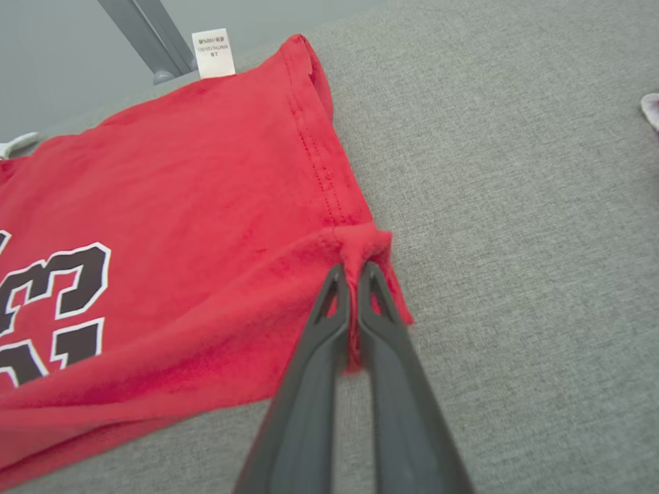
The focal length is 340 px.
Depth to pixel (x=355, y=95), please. 0.213 meters.
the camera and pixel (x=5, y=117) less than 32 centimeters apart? No.
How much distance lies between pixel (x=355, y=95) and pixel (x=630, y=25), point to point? 0.178 meters.
